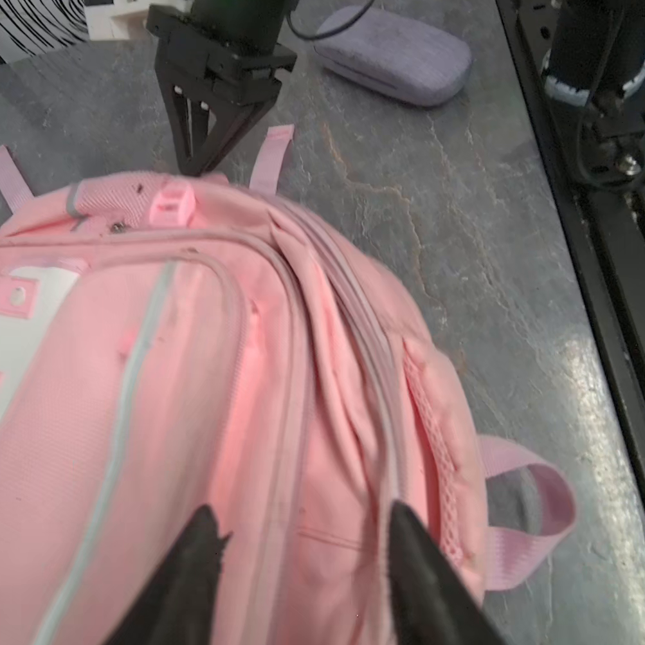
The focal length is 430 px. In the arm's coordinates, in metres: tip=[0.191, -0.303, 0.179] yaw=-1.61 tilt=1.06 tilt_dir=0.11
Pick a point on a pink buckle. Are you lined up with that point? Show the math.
Pink buckle: at (174, 204)
Where the gripper would land if lowered straight down: (362, 547)
Offset right in the picture ≈ -0.102 m
Offset up in the picture ≈ 0.178 m
Picture right, in the arm's axes = (cos(yaw), sin(yaw)) = (cos(-1.61), sin(-1.61)) = (-0.039, -0.999)
Picture up, in the arm's axes = (-sin(yaw), cos(yaw)) = (0.999, -0.039)
Move = offset right * picture right + offset up * picture up = -0.102 * (-0.039, -0.999) + 0.178 * (0.999, -0.039) = (0.182, 0.095) m
Target = tip + move = (0.191, -0.303) + (0.182, 0.095) = (0.373, -0.208) m
Length of the move = sqrt(0.182^2 + 0.095^2) = 0.205 m
Lined up (within 0.02 m)? 0.205 >= 0.02, so no
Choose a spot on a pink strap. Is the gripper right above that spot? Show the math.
Pink strap: at (521, 550)
Where the gripper would land if lowered straight down: (362, 547)
Offset right in the picture ≈ 0.069 m
Offset up in the picture ≈ 0.001 m
Picture right, in the arm's axes = (cos(yaw), sin(yaw)) = (cos(-1.61), sin(-1.61)) = (-0.039, -0.999)
Picture up, in the arm's axes = (-sin(yaw), cos(yaw)) = (0.999, -0.039)
Move = offset right * picture right + offset up * picture up = 0.069 * (-0.039, -0.999) + 0.001 * (0.999, -0.039) = (-0.002, -0.069) m
Target = tip + move = (0.191, -0.303) + (-0.002, -0.069) = (0.189, -0.372) m
Length of the move = sqrt((-0.002)^2 + (-0.069)^2) = 0.069 m
Lined up (within 0.02 m)? 0.069 >= 0.02, so no
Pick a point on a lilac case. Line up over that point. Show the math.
Lilac case: at (393, 54)
Where the gripper would land if lowered straight down: (362, 547)
Offset right in the picture ≈ 0.052 m
Offset up in the picture ≈ 0.338 m
Picture right, in the arm's axes = (cos(yaw), sin(yaw)) = (cos(-1.61), sin(-1.61)) = (-0.039, -0.999)
Picture up, in the arm's axes = (-sin(yaw), cos(yaw)) = (0.999, -0.039)
Move = offset right * picture right + offset up * picture up = 0.052 * (-0.039, -0.999) + 0.338 * (0.999, -0.039) = (0.336, -0.065) m
Target = tip + move = (0.191, -0.303) + (0.336, -0.065) = (0.527, -0.368) m
Length of the move = sqrt(0.336^2 + (-0.065)^2) = 0.342 m
Lined up before the move (within 0.02 m)? 0.342 >= 0.02, so no
